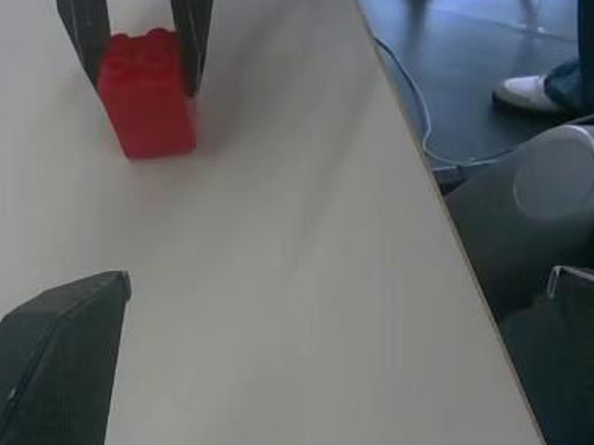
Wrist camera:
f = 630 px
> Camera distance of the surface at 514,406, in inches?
Depth: 8.4 in.
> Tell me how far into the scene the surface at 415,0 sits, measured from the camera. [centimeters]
It's about 132.4 cm away.
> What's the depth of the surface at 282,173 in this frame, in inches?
10.7 in, roughly.
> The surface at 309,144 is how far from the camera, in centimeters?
I'd estimate 28.4 cm.
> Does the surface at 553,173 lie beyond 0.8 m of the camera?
nope
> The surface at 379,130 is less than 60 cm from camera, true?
yep
